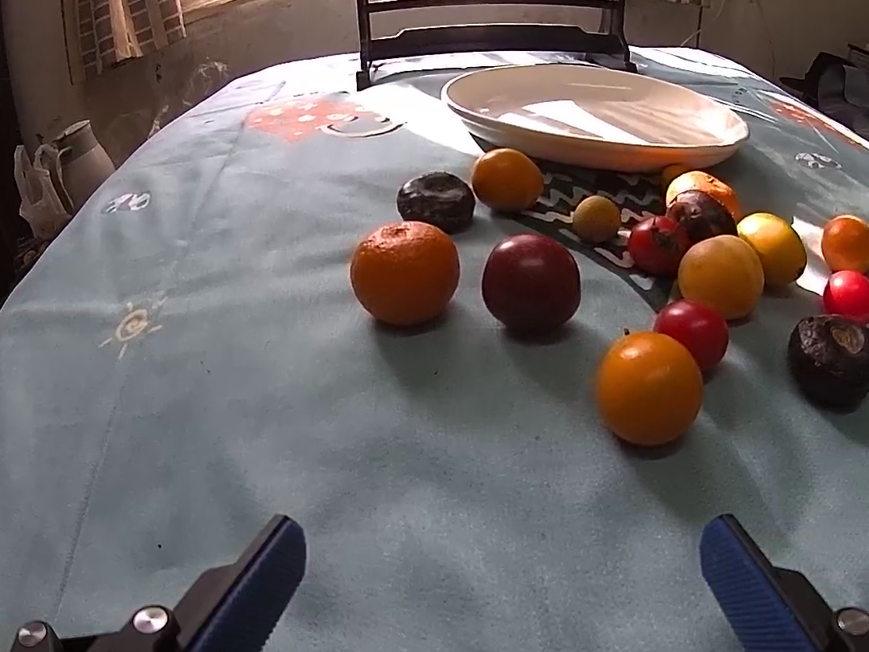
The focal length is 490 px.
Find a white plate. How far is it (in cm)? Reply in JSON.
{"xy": [578, 115], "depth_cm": 39.3}
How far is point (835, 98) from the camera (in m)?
0.920
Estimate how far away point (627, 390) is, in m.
0.149
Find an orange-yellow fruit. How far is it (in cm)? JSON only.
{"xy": [720, 273], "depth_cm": 19.0}
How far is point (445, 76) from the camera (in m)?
0.491
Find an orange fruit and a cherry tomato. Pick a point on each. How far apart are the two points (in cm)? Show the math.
Orange fruit: at (405, 269), depth ≈ 18.3 cm
Cherry tomato: at (658, 241), depth ≈ 21.4 cm
Offset across the image ≈ 11.2 cm
Depth offset = 21.4 - 18.3 = 3.1 cm
Straight-line distance = √(offset across the image² + depth offset²) = √(11.2² + 3.1²) = 11.6 cm
